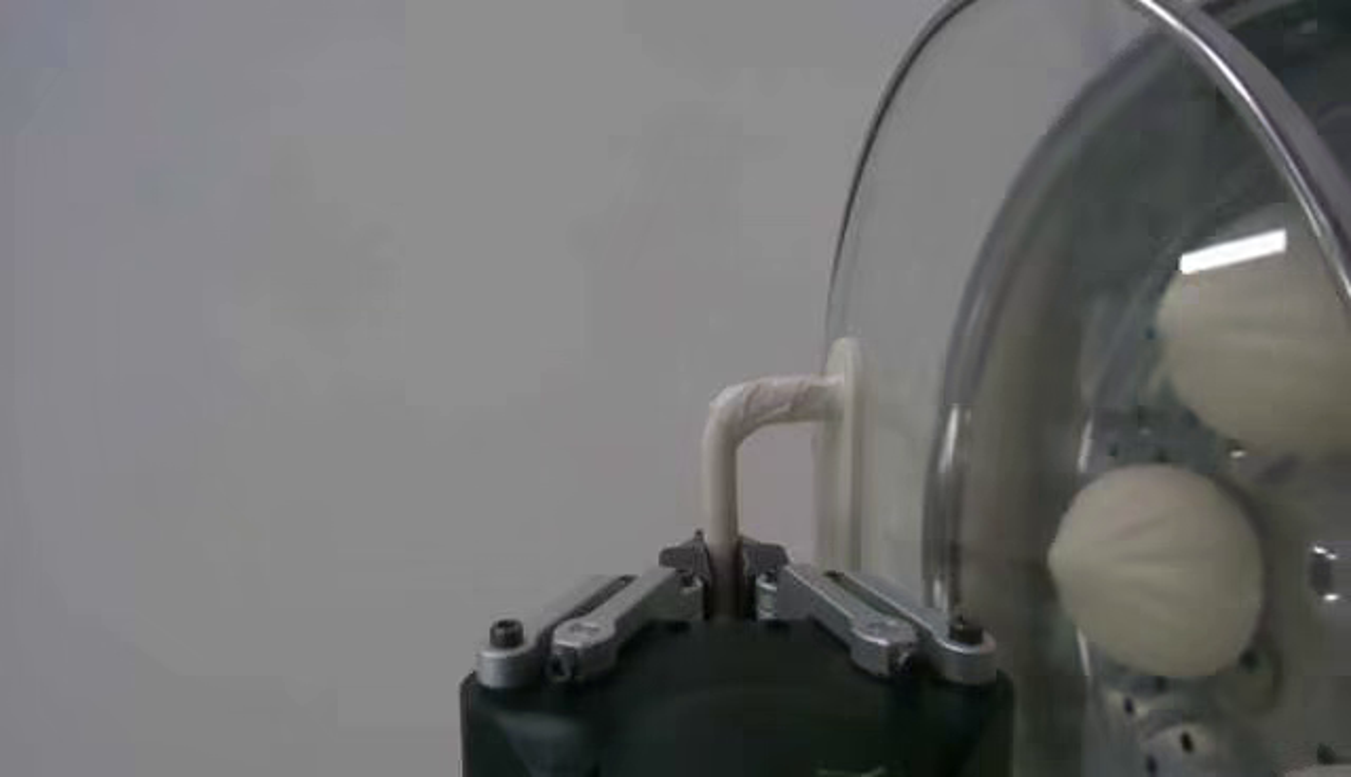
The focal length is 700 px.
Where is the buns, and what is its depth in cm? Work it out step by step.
Position in the image: (1151, 571)
Edges: (1155, 465), (1155, 674)
Size in the image = 674 - 465 = 209 px
Physical size ≈ 7.6 cm
Depth = focal length * physical size / size in the image = 700 * 7.6 / 209 = 25.5 cm
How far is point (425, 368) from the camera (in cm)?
54.7
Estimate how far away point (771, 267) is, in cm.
58.3
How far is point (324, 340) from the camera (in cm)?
55.3
